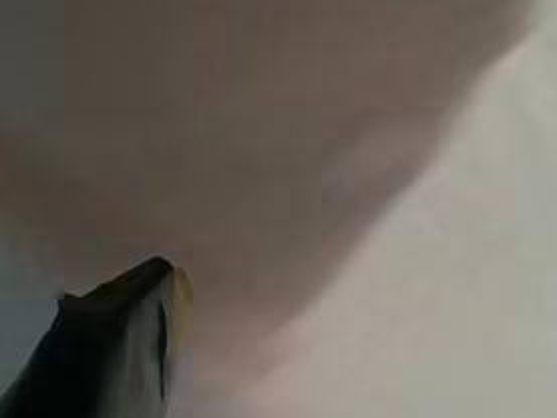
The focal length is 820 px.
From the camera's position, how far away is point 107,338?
83 millimetres

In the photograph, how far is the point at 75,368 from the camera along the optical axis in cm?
7.8

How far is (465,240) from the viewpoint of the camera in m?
0.328

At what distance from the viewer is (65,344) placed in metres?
0.081

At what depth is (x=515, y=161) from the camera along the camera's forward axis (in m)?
0.373

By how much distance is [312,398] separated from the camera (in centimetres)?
27.4

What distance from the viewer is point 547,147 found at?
0.393m

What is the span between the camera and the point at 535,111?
0.408 m
